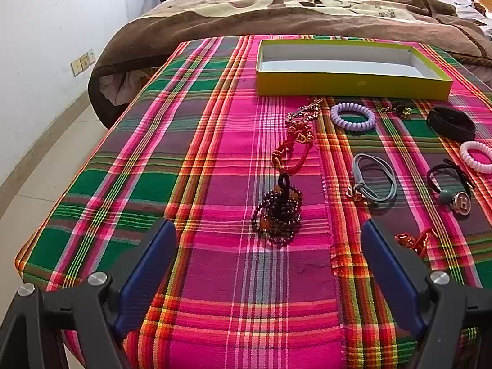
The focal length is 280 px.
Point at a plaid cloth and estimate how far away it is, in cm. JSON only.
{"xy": [249, 324], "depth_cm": 13.5}
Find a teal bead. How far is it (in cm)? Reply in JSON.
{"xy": [446, 196], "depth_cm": 19.5}
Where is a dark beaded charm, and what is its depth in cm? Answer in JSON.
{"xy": [276, 216], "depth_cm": 19.2}
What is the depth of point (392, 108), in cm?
31.3
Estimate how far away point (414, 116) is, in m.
0.310
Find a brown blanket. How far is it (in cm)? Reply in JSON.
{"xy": [381, 11], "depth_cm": 113.9}
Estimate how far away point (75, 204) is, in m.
0.199
